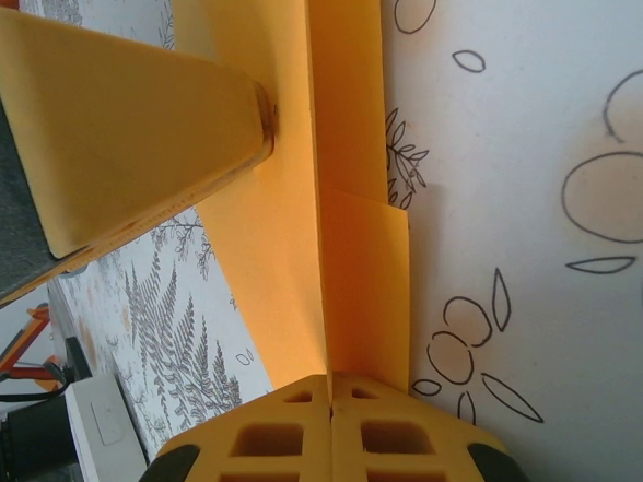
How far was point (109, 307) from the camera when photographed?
0.297 meters

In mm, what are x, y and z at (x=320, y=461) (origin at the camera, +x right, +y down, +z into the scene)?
(0, 31, 60)

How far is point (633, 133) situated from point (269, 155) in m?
0.064

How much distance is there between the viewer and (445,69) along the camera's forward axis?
0.218 feet

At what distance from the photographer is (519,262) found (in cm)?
6.1

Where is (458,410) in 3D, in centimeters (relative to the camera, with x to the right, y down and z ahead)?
(2.4, 2.9, 7.4)

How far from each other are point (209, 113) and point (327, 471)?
58 mm

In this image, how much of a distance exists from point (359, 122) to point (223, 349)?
103 millimetres

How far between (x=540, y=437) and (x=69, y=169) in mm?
79

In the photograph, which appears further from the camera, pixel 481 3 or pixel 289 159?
pixel 289 159

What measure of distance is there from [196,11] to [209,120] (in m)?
0.062

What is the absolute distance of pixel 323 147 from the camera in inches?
3.16

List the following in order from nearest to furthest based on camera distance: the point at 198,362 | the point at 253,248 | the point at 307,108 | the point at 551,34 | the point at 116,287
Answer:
the point at 551,34 < the point at 307,108 < the point at 253,248 < the point at 198,362 < the point at 116,287

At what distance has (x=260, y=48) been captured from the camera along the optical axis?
8.9cm

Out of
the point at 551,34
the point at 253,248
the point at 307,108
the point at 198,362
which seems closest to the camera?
the point at 551,34

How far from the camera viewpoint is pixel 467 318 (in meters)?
0.070

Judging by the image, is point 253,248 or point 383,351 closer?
point 383,351

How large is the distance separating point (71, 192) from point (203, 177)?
20 mm

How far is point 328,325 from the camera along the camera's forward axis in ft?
0.290

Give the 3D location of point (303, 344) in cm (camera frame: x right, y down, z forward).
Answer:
(-0.4, 2.5, 10.2)

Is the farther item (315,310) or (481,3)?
(315,310)

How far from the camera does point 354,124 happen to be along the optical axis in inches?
3.05

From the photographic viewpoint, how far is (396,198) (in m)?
0.078
